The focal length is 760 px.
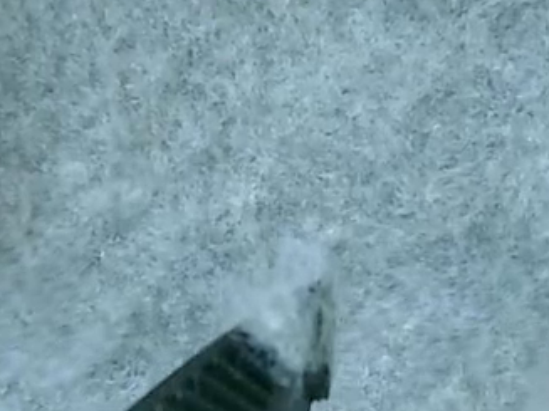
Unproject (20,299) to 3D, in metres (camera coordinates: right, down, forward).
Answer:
(-0.055, 0.021, 0.175)

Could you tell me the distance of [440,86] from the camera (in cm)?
13.8

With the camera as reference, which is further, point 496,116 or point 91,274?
point 91,274

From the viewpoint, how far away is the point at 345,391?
0.533 feet

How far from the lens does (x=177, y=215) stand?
0.159m

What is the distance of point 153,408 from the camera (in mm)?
98

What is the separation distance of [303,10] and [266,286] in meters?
0.057

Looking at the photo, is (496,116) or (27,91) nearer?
(496,116)

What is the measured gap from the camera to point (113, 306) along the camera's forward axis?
170 millimetres

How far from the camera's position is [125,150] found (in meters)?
0.158

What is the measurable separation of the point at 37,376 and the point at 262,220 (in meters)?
0.067

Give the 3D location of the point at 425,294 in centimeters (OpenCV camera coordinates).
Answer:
(3.0, 1.8, 15.1)

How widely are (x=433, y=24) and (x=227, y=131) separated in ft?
0.148

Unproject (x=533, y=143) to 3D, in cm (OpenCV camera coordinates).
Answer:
(4.8, -1.2, 13.7)

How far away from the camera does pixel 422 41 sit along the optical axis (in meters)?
0.137

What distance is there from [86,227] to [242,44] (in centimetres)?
5.3

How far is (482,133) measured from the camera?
13.9 cm

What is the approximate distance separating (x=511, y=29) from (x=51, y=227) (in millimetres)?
103

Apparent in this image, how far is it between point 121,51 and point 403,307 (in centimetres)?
7.6

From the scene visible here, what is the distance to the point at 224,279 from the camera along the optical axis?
16.1 centimetres
